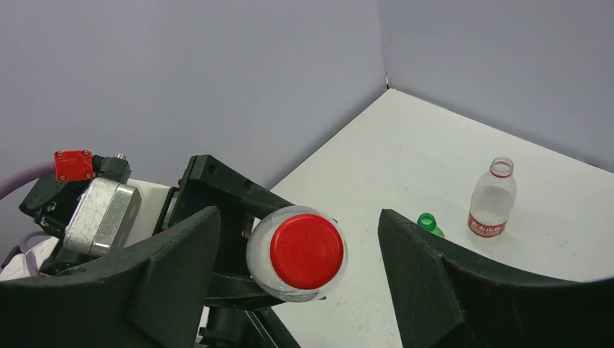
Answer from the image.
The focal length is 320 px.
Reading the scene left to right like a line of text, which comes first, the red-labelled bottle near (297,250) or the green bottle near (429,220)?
the red-labelled bottle
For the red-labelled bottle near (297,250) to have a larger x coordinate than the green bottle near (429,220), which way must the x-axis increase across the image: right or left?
left
